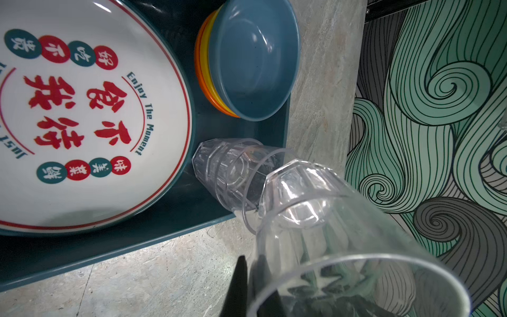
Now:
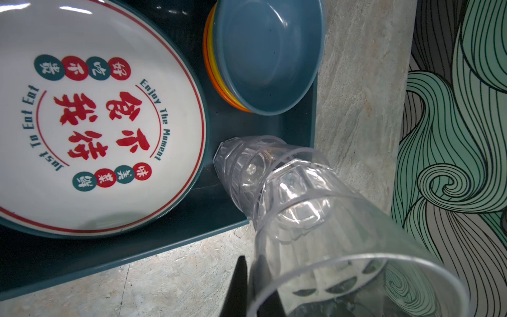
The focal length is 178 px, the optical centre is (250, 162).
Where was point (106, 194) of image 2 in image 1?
[77, 187]
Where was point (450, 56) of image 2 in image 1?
[382, 90]
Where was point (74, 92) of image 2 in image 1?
[50, 75]
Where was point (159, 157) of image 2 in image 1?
[140, 152]
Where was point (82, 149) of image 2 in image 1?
[53, 137]
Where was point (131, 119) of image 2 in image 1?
[114, 110]
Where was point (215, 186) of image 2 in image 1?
[192, 185]
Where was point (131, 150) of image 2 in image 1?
[111, 143]
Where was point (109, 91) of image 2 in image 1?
[92, 79]
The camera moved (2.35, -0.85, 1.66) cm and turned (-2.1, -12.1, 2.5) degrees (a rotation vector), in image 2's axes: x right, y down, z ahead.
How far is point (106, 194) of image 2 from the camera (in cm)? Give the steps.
In image 1: (77, 187)
Lens distortion: small
With the camera's turn undone = (77, 187) rotated by (2.1, 12.1, -2.5) degrees = (140, 183)
Disparity in x = 140 - 106 = 34 px
Pixels from centre = 140 - 250 = -110 px
Depth = (focal length · move right - pixels from centre · move ahead) / disparity = (178 · 2.35 - (-110) · 1.66) / 34 = (418.3 - (-182.6)) / 34 = 600.9 / 34 = 17.7 cm
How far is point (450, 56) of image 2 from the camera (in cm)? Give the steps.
In image 1: (382, 90)
Lens distortion: small, but non-square pixels can throw off triangulation
Depth ≈ 42.1 cm
